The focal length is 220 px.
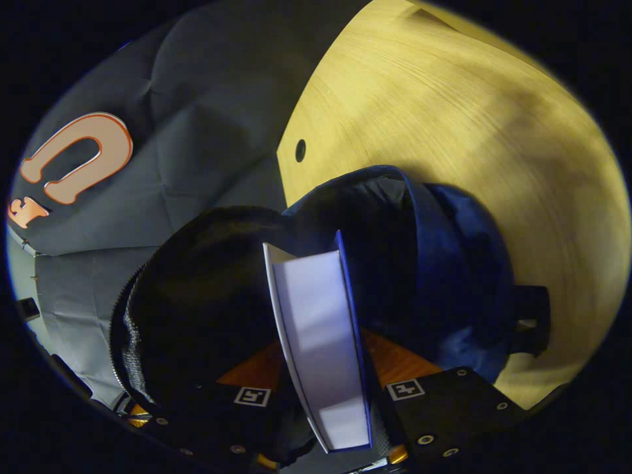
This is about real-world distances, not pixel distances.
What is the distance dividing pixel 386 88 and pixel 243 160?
0.479 meters

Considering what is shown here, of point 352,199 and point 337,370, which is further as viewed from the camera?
point 352,199

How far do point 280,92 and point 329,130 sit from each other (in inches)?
8.46

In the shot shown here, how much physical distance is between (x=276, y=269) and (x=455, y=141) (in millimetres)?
198

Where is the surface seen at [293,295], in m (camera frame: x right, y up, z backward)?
(-0.010, -0.030, -0.092)

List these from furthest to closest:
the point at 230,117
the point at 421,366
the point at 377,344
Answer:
the point at 230,117, the point at 377,344, the point at 421,366

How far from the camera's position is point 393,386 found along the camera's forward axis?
0.055 m

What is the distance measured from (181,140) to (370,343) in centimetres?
56.4

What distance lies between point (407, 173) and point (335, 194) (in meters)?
0.095

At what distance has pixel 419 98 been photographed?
16.3cm

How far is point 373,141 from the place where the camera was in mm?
251

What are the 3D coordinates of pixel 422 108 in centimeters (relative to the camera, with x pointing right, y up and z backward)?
(11.5, 15.7, -16.5)

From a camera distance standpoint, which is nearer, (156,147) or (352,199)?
(352,199)

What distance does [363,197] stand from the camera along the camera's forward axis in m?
0.190

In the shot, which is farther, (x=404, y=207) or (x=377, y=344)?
(x=404, y=207)

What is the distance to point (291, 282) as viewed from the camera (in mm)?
93

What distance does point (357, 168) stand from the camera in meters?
0.295

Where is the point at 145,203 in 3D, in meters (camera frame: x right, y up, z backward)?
(-0.513, 0.118, -0.475)

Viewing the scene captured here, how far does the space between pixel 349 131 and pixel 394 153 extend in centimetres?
10.7

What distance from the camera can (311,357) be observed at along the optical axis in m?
0.083

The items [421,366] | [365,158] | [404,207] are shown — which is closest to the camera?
[421,366]

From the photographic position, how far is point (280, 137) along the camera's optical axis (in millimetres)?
554

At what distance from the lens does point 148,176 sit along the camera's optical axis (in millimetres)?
412
